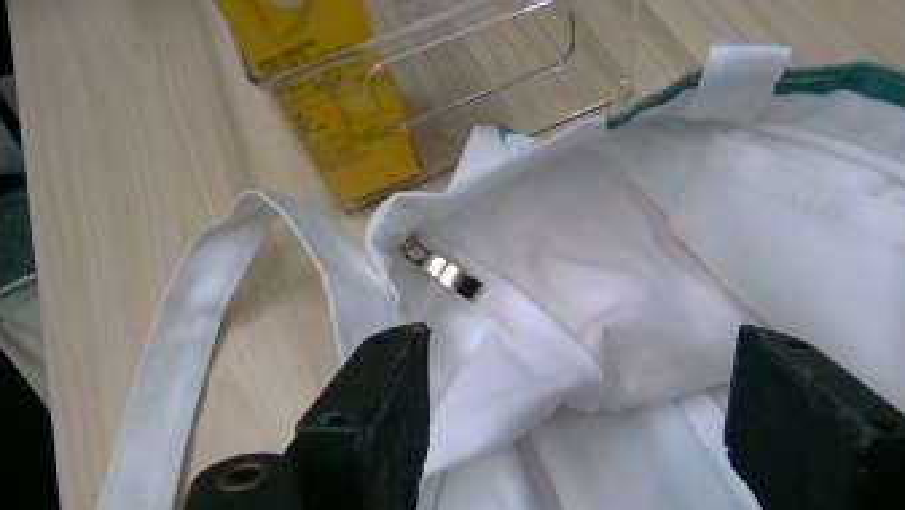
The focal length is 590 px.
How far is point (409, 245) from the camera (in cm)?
20.6
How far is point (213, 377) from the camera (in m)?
0.236
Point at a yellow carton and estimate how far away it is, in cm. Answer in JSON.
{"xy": [291, 33], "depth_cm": 18.5}
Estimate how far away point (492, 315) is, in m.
0.213
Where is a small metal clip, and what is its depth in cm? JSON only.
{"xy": [433, 264], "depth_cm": 21.3}
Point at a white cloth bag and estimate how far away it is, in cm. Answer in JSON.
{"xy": [825, 205], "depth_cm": 19.4}
